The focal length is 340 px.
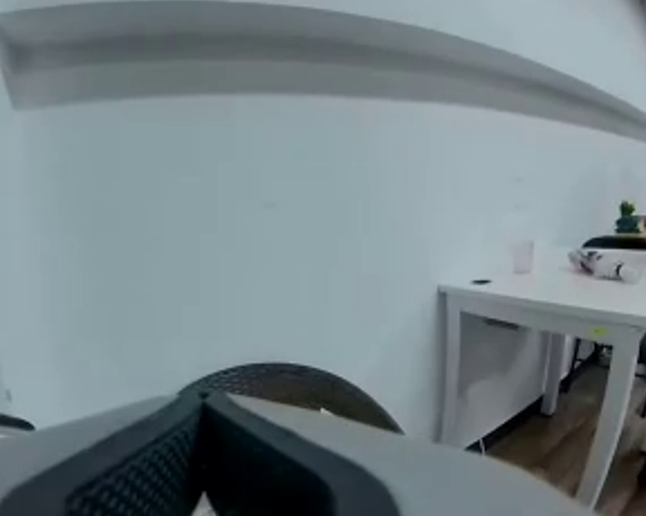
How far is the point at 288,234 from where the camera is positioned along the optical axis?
861 mm

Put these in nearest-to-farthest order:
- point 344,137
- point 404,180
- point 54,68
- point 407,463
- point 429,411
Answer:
point 407,463 < point 54,68 < point 344,137 < point 404,180 < point 429,411

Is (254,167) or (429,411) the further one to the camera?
(429,411)

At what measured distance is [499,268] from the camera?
49.41 inches

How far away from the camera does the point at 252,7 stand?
2.096 feet

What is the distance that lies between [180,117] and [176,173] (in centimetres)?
14.0

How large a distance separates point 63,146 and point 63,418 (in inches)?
25.66

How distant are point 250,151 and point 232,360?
20.50 inches

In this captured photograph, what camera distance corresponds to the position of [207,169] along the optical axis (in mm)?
749

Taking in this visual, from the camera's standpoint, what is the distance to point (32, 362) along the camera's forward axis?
54.1 cm

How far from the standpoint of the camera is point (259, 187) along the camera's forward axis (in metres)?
0.817

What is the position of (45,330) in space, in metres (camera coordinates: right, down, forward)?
(-0.594, 0.180, 0.576)

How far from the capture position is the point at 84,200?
60.8cm

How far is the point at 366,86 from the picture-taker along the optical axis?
0.976 meters

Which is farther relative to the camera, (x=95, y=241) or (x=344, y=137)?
(x=344, y=137)

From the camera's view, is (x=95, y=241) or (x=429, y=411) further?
(x=429, y=411)

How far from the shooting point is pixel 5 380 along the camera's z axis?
15.80 inches

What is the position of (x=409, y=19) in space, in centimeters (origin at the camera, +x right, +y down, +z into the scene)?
(27.6, -63.6, 84.3)

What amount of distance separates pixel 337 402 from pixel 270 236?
0.419 meters

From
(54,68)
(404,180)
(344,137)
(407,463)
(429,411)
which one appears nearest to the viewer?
(407,463)

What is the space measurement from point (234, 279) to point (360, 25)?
2.439 ft

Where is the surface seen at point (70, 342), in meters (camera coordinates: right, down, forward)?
(-0.546, 0.206, 0.607)

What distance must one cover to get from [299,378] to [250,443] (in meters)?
0.751
